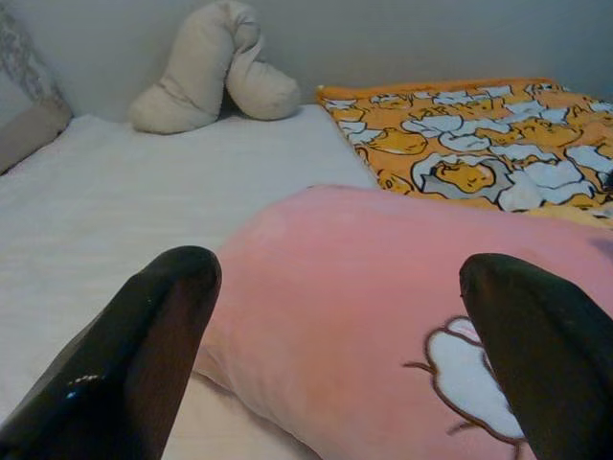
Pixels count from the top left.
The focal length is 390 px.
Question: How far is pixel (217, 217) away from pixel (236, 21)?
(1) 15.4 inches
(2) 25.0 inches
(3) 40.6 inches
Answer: (2) 25.0 inches

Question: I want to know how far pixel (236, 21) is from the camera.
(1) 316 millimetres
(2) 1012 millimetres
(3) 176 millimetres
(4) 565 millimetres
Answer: (2) 1012 millimetres

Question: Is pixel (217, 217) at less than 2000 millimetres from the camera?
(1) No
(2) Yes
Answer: (2) Yes

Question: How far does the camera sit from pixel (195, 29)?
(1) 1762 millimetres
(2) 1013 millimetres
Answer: (2) 1013 millimetres

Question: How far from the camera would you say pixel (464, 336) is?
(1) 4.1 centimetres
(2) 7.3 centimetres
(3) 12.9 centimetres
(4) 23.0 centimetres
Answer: (4) 23.0 centimetres

